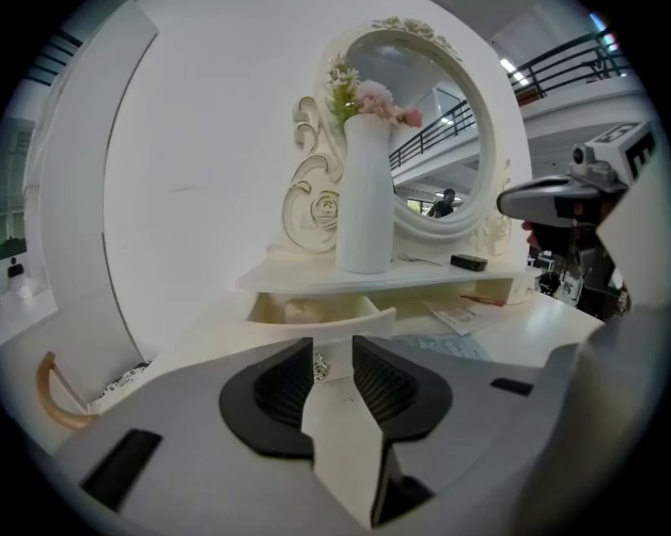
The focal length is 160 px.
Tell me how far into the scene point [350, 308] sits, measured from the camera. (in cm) 21.6 cm.
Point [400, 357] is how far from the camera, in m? 0.073 m.
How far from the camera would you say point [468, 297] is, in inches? 13.0 in.
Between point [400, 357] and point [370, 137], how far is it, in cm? 25.6 cm.
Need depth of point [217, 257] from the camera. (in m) 0.299 m.
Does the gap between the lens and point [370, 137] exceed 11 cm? Yes.
